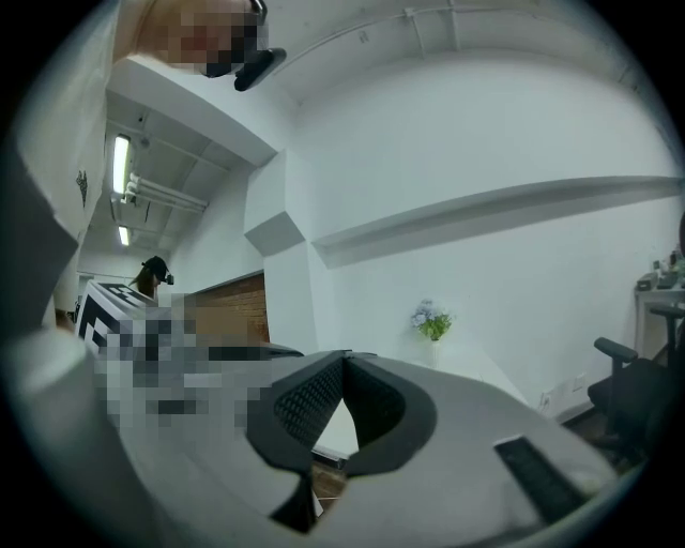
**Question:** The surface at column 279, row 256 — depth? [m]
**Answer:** 0.963

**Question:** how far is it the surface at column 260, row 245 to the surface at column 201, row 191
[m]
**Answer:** 2.384

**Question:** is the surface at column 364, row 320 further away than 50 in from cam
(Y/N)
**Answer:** N.

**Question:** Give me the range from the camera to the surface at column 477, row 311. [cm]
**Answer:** 62.5

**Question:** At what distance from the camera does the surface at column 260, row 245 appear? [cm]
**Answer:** 97.9

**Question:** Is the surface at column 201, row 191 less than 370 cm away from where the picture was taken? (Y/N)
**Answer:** Y.

